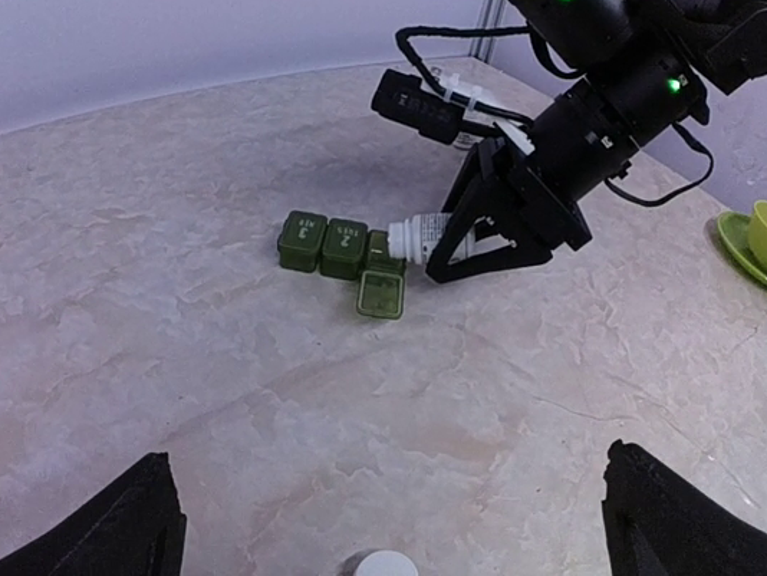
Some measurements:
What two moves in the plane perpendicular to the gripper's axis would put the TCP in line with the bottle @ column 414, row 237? 1.9 cm to the right; 6.3 cm down
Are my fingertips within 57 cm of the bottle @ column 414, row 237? Yes
